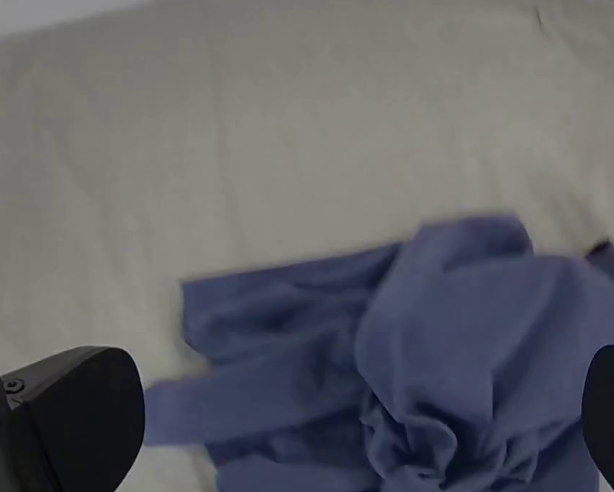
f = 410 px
Question: ok so the point at [189, 455] and the point at [106, 28], which one is further away from the camera in this shot
Answer: the point at [106, 28]

Question: At what distance from the camera does the point at [391, 73] appear in cm?
Answer: approximately 52.9 centimetres

Question: From the camera, how far is the point at [479, 488] in cm?
Answer: approximately 21.5 centimetres

